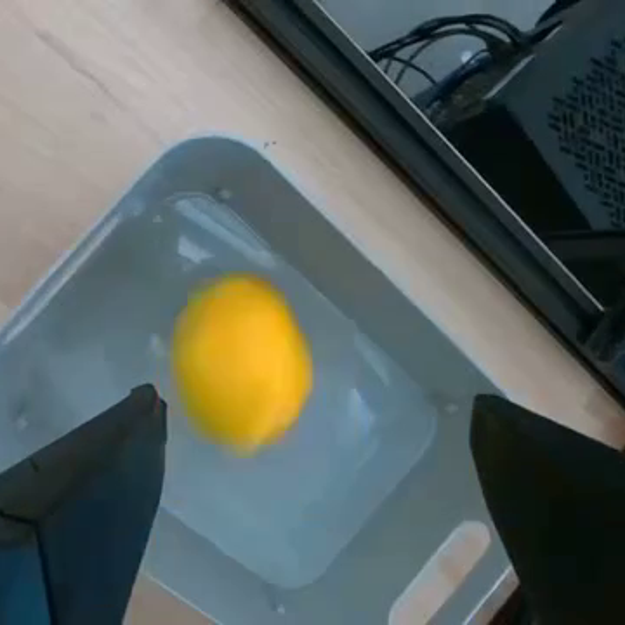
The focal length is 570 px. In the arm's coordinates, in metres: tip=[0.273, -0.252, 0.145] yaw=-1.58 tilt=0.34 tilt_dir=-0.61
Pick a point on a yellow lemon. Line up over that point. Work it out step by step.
Yellow lemon: pixel (243, 363)
Spot straight below the gripper: (250, 343)
Offset right in the picture ≈ -0.003 m
Offset up in the picture ≈ -0.007 m
Picture right, in the arm's axes = (cos(yaw), sin(yaw)) = (cos(-1.58), sin(-1.58)) = (-0.009, -1.000)
Picture up, in the arm's axes = (-sin(yaw), cos(yaw)) = (1.000, -0.009)
Move = offset right × picture right + offset up × picture up = -0.003 × (-0.009, -1.000) + (-0.007) × (1.000, -0.009) = (-0.007, 0.003) m
Goal = tip + move = (0.273, -0.252) + (-0.007, 0.003) = (0.266, -0.249) m
Distance to move = √((-0.007)² + 0.003²) = 0.008 m
Lined up before the move (within 0.02 m)? 0.008 < 0.02, so yes
